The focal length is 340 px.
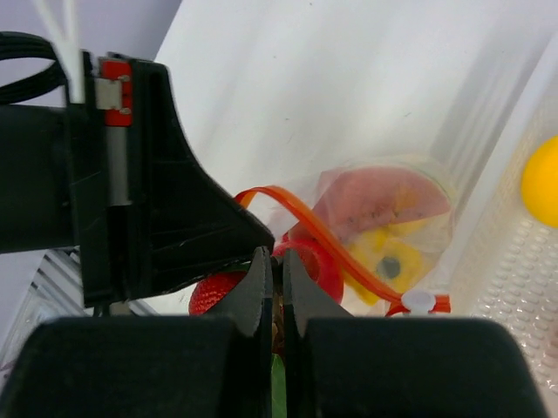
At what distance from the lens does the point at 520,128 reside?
0.27 meters

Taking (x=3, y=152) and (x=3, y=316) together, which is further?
(x=3, y=316)

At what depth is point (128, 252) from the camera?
13.6 cm

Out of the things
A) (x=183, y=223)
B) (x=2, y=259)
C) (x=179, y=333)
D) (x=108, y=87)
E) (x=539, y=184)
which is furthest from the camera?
(x=2, y=259)

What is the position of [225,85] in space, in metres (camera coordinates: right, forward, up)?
(-0.090, 0.537, 0.201)

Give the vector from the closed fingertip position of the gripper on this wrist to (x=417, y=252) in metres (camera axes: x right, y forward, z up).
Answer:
(0.131, 0.178, -0.018)

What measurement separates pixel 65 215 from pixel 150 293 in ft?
0.16

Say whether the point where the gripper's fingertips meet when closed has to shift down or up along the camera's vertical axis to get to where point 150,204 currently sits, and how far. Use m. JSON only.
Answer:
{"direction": "up", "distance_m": 0.023}

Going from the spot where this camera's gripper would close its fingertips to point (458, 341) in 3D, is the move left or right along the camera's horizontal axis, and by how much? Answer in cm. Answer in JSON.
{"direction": "right", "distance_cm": 1.9}

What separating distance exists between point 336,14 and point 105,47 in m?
0.40

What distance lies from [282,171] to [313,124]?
76 mm

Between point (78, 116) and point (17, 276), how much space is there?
692 millimetres

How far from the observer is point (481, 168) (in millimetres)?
366

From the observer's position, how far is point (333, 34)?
472 millimetres

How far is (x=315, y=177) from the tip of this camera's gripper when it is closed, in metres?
0.31

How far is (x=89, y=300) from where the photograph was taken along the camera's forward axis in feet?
0.41

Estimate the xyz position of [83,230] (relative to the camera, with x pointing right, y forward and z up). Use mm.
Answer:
(-68, 116, -6)

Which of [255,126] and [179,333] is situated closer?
[179,333]

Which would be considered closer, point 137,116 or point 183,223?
point 137,116

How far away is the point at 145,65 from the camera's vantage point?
0.377 feet

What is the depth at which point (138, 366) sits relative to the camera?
0.103ft

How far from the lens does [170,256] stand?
0.521 ft

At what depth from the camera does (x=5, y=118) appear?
0.365 feet

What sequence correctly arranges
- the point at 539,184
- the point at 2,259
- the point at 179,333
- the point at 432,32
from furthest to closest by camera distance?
the point at 2,259 → the point at 432,32 → the point at 539,184 → the point at 179,333

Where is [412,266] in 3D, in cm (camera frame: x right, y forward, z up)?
(12.5, 32.6, -5.2)

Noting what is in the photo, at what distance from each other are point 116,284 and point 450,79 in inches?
16.30

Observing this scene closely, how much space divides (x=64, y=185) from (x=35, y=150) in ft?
0.04
